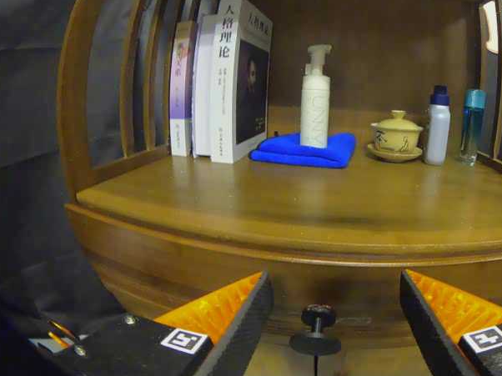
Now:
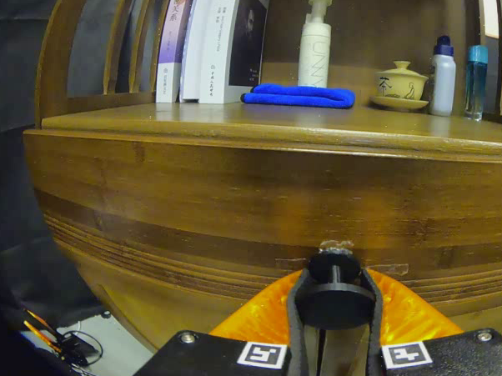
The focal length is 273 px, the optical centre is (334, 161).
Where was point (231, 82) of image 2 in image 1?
[238, 140]
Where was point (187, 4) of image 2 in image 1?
[189, 59]
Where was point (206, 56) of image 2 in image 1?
[213, 117]
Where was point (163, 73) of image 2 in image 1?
[175, 129]
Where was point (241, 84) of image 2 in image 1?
[248, 138]
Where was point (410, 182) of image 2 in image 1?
[372, 277]
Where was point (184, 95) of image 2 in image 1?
[197, 151]
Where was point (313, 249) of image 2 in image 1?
[303, 308]
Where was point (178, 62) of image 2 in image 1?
[187, 118]
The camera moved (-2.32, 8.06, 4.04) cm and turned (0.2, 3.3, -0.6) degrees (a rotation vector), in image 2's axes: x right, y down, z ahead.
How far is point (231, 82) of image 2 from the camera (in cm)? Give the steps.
Same point in image 1: (238, 140)
Lens distortion: too large to triangulate
Depth ≈ 32.1 cm
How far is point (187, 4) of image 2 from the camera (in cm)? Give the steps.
Same point in image 1: (189, 59)
Lens distortion: too large to triangulate
Depth ≈ 27.9 cm
